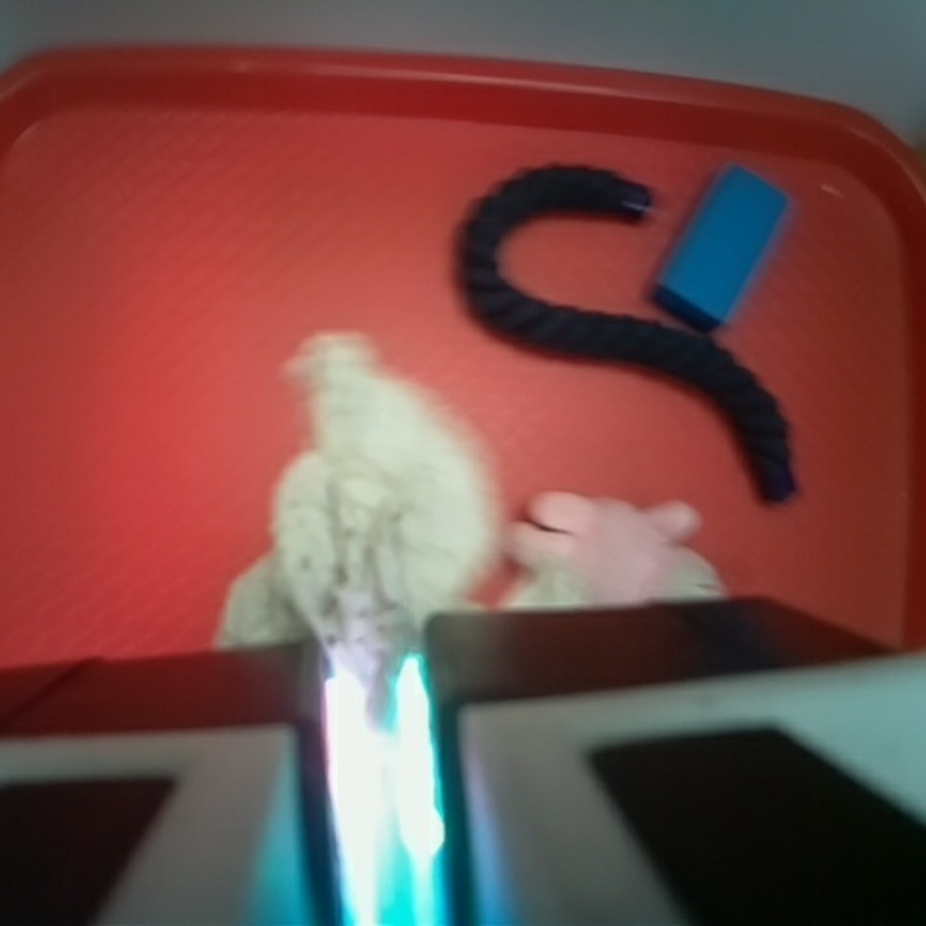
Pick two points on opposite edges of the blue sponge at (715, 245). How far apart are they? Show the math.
Real size ≈ 3.0 cm
Opposite edges: (688, 229), (754, 269)
Size in pixels = sqrt((754 - 688)^2 + (269 - 229)^2) = 77 px
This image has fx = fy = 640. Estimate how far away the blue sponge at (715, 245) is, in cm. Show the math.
Distance from the camera = focal length * real size / size in pixels = 640 * 3.0 / 77 = 24.9 cm
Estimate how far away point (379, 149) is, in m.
0.253
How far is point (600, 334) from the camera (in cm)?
23.6
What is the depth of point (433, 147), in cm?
25.2
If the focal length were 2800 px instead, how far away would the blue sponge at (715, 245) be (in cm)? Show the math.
Distance from the camera = focal length * real size / size in pixels = 2800 * 3.0 / 77 = 109.1 cm
